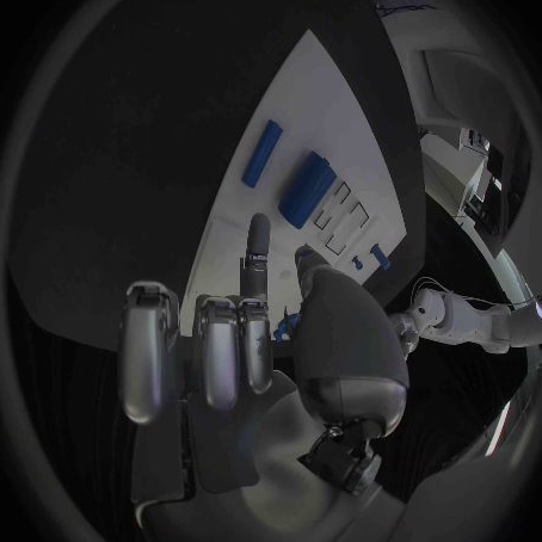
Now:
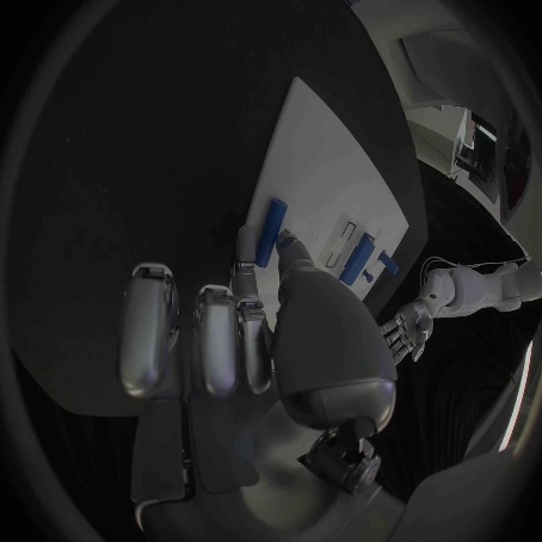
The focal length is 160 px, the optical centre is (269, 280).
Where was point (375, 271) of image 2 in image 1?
[367, 264]
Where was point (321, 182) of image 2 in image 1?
[320, 131]
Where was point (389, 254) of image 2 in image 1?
[384, 253]
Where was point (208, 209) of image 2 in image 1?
[211, 115]
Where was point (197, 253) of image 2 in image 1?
[192, 155]
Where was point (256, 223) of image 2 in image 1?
[251, 143]
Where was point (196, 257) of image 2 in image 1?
[190, 158]
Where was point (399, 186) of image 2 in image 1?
[400, 182]
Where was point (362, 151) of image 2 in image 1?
[365, 122]
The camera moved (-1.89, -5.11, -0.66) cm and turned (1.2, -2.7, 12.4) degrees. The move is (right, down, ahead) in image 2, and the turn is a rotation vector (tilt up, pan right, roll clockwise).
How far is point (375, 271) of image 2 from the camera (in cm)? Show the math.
Same point in image 1: (367, 264)
Lens distortion: too large to triangulate
Depth by eye: about 31.5 cm
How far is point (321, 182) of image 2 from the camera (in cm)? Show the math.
Same point in image 1: (320, 131)
Lens distortion: too large to triangulate
Depth by eye: about 13.8 cm
